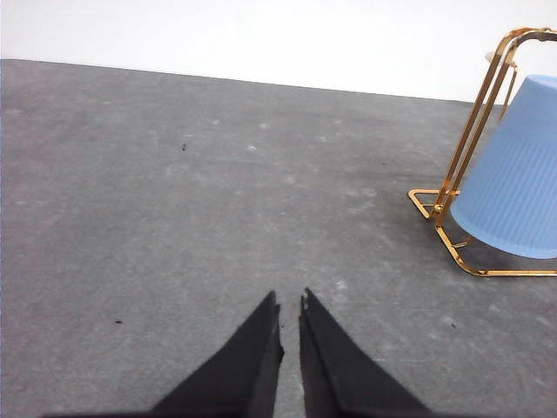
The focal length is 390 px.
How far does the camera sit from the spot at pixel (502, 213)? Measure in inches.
10.9 inches
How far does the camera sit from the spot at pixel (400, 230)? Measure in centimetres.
36.5 centimetres
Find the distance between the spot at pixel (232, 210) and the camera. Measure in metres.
0.359 metres
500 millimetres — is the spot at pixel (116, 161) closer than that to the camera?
Yes
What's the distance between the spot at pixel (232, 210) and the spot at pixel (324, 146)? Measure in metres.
0.190 metres
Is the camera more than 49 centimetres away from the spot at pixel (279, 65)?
Yes
